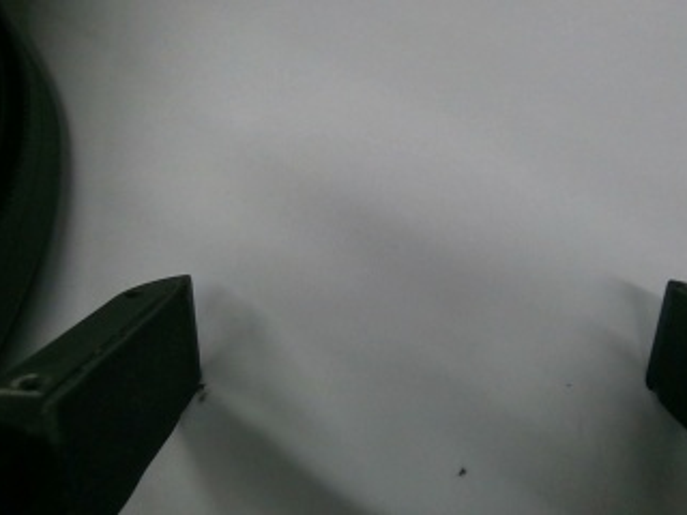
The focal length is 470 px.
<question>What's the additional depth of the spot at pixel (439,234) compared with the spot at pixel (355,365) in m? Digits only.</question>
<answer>0.021</answer>
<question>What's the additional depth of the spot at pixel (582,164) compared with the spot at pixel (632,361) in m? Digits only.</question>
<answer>0.040</answer>
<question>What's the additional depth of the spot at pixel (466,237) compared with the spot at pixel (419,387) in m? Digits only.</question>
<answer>0.021</answer>
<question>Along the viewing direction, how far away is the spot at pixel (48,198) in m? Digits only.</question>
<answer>0.125</answer>
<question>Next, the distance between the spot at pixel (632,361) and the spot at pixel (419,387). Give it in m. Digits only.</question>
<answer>0.046</answer>
